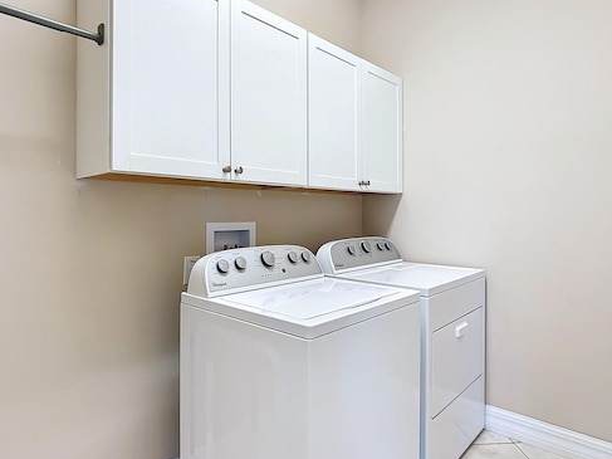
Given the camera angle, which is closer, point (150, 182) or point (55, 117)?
point (55, 117)

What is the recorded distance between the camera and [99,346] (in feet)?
4.88

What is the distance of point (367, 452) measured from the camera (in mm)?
1273

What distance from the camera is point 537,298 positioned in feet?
6.50

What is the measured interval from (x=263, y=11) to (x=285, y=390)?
1.40 metres

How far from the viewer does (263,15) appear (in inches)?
63.1

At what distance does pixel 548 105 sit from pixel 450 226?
77 centimetres

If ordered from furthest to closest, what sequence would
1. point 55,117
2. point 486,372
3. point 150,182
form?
point 486,372
point 150,182
point 55,117

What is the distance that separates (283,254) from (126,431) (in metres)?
0.89

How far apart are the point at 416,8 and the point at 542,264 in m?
1.61

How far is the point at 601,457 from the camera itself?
1818mm

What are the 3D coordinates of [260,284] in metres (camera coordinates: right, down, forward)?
(-0.17, 0.21, 1.60)

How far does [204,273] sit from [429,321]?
2.85ft

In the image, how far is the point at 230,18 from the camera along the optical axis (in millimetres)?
1487

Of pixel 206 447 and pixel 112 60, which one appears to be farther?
pixel 206 447

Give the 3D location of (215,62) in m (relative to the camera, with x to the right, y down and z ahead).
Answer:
(-0.32, -0.60, 1.44)

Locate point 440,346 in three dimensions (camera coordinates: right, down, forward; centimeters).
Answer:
(55, 47, 166)

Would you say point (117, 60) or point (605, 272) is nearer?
point (117, 60)

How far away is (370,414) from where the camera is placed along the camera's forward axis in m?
1.28

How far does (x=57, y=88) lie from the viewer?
1353 millimetres

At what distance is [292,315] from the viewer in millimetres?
1200

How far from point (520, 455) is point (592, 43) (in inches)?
74.8

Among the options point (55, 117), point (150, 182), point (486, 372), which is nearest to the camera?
point (55, 117)
